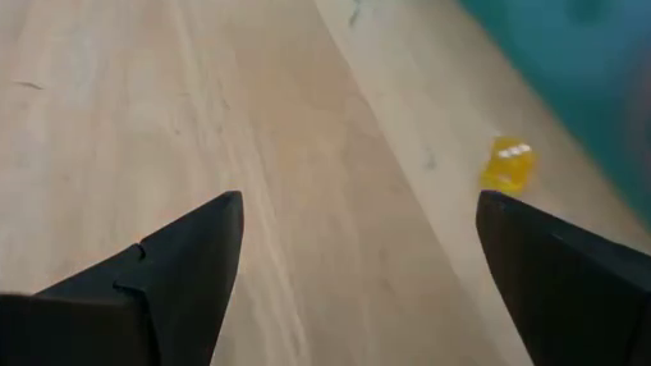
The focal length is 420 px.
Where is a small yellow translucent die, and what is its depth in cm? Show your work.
Position in the image: (505, 174)
Endpoints: (490, 159), (530, 175)
Span in pixels = √((530 - 490)² + (175 - 159)²) = 43 px
Physical span ≈ 1.4 cm
Distance = focal length × physical span / span in pixels = 420 × 1.4 / 43 = 13.7 cm
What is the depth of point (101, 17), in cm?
20.1
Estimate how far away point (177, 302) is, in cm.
6.9
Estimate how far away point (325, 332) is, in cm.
11.1
